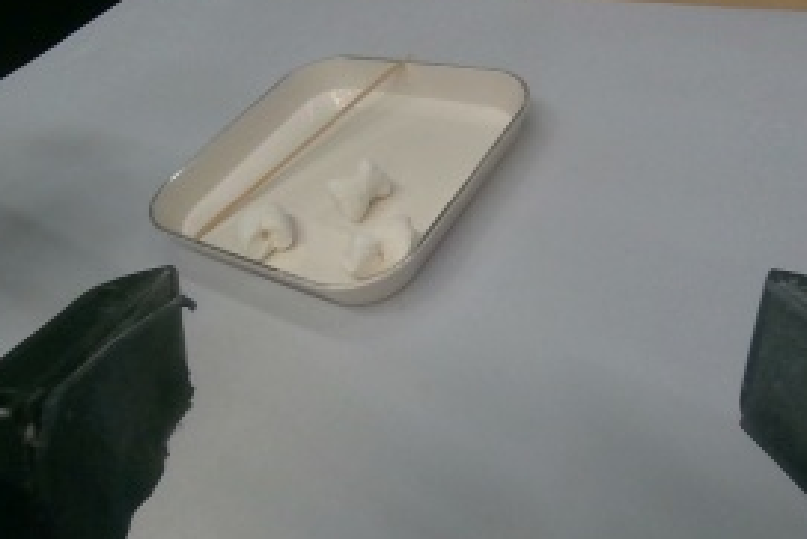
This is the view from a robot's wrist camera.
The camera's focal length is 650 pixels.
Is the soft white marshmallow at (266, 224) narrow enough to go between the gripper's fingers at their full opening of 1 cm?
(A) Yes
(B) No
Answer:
(B)
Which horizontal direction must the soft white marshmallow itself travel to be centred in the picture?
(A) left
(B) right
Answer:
(B)
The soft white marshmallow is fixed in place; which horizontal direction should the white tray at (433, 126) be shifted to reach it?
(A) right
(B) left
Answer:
(B)
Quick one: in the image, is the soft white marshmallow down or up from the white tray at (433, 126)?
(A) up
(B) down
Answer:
(B)
